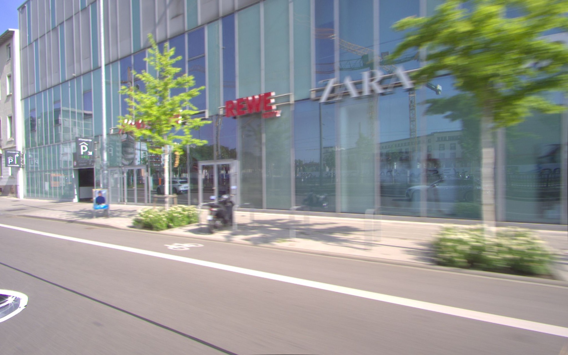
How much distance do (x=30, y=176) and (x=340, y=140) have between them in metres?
30.4

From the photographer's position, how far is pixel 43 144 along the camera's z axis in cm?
2583

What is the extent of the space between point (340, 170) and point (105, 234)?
332 inches

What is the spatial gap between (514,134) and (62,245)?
1447 centimetres

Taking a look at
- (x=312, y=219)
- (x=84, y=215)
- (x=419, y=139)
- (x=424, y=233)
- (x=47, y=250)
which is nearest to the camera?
(x=47, y=250)

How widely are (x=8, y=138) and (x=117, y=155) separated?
66.6 ft

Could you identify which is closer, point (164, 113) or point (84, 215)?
point (164, 113)

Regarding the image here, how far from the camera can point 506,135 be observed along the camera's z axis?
409 inches

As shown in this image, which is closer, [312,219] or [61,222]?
[312,219]

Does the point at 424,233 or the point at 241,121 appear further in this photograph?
the point at 241,121

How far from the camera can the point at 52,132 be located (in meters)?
24.6

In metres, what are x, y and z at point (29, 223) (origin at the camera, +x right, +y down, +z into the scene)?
(-10.71, 1.63, 12.18)

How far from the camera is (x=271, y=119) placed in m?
12.8

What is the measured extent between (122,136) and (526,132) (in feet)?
68.9

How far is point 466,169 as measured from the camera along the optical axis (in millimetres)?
8967

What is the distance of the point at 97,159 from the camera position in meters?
20.8

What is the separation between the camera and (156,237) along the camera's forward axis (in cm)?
883

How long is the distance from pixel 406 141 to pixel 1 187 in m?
40.6

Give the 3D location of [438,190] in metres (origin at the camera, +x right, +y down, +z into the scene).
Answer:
(9.82, 0.48, 18.55)

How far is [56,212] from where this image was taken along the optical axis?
1530 cm

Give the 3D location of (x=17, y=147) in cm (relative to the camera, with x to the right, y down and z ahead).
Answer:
(-2603, -330, 2839)

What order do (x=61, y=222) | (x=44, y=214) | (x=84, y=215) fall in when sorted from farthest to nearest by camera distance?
(x=44, y=214)
(x=84, y=215)
(x=61, y=222)

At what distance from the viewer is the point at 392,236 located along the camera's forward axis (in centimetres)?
784
